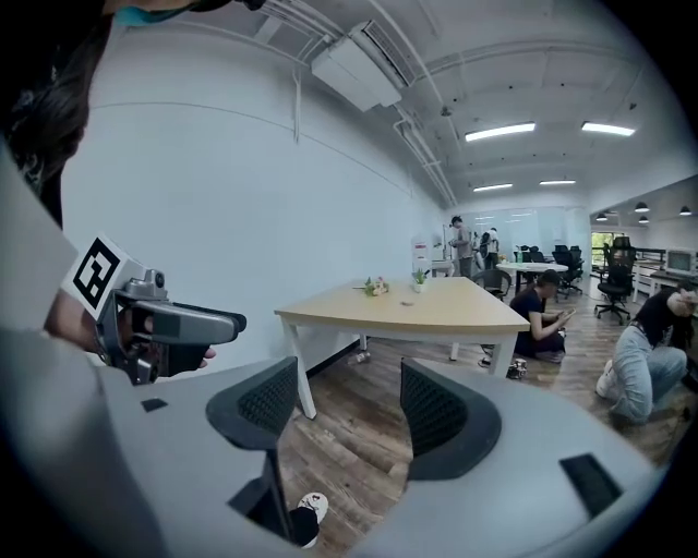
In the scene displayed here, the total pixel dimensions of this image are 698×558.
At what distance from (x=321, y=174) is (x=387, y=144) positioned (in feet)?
6.707

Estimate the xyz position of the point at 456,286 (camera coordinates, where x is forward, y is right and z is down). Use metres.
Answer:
(0.909, 0.671, 0.047)

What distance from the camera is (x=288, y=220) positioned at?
3.765 feet

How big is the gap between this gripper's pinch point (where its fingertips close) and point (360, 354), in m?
1.580

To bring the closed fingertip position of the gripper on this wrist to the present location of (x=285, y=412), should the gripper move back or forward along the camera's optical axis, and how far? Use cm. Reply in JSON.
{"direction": "back", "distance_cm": 3.3}

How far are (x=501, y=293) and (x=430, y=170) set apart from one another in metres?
2.859

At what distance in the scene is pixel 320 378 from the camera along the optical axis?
1.264 metres

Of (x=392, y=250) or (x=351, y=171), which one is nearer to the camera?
(x=351, y=171)

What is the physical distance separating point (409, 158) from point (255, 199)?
371.1cm

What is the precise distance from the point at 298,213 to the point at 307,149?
2.126 feet

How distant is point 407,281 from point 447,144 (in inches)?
168.57

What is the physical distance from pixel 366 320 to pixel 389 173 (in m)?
2.717

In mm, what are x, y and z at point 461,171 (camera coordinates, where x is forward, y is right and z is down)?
(4015, 3583, -3368)

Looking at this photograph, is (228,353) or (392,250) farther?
(392,250)

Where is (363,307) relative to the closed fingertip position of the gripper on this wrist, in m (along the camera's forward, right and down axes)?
(0.597, 0.075, 0.075)

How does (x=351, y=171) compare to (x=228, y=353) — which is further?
(x=351, y=171)

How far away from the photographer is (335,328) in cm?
63.2

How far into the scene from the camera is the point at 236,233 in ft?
2.888

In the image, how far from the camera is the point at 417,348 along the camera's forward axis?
1.596 m

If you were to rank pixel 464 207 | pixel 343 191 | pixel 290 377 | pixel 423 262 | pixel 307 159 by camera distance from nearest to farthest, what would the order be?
pixel 290 377 → pixel 307 159 → pixel 343 191 → pixel 423 262 → pixel 464 207

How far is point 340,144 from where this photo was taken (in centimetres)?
155.0

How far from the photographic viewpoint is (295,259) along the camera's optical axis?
1.197m

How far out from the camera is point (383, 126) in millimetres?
2244

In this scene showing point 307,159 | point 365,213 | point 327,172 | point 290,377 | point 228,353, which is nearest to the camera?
point 290,377

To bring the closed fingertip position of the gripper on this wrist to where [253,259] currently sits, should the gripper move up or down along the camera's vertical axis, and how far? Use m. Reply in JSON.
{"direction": "up", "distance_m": 0.173}

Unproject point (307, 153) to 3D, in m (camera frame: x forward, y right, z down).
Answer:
(1.235, -0.364, -1.120)

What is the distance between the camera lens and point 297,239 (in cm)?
120.6
